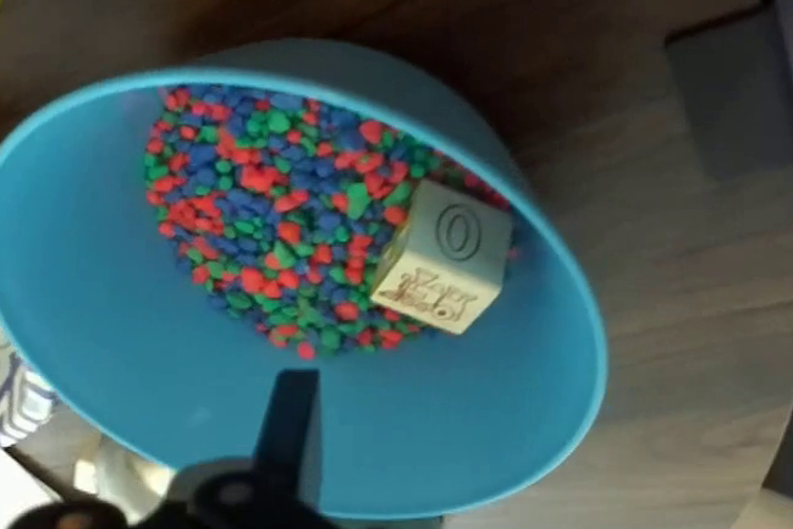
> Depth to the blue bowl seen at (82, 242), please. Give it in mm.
274 mm
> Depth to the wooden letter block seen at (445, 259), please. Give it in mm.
248 mm
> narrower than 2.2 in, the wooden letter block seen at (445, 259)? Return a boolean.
true
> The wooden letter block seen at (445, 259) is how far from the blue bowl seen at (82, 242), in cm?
11 cm
